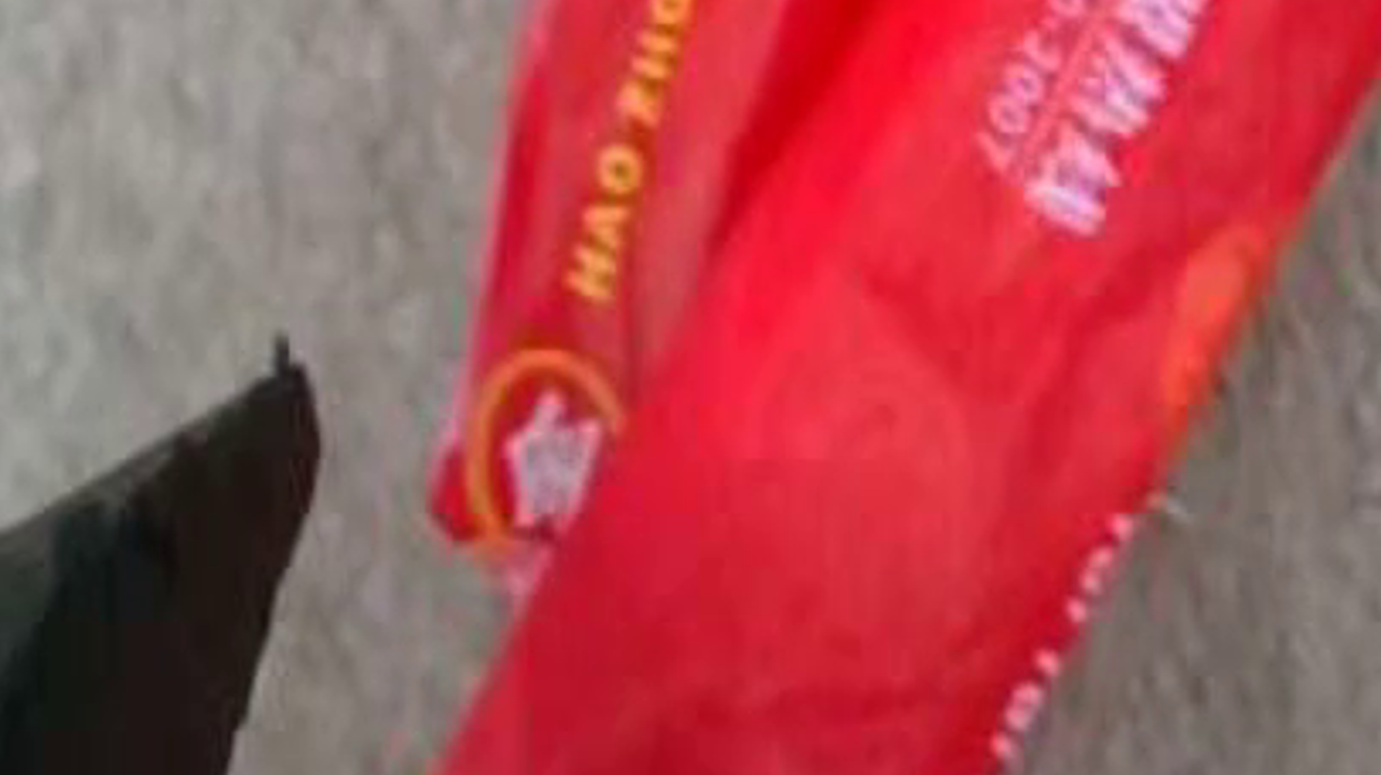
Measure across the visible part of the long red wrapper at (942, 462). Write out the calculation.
Actual size ≈ 4.6 cm
Edge pixels: (671, 337), (1125, 546)
Size in pixels = √((1125 − 671)² + (546 − 337)²) = 500 px
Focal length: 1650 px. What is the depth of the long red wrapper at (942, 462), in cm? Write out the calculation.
Depth = focal length × actual size ÷ size in pixels = 1650 × 4.6 ÷ 500 = 15.2 cm
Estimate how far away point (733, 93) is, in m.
0.170
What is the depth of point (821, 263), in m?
0.154
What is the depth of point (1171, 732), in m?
0.183
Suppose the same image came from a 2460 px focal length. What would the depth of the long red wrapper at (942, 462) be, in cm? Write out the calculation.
Depth = focal length × actual size ÷ size in pixels = 2460 × 4.6 ÷ 500 = 22.6 cm
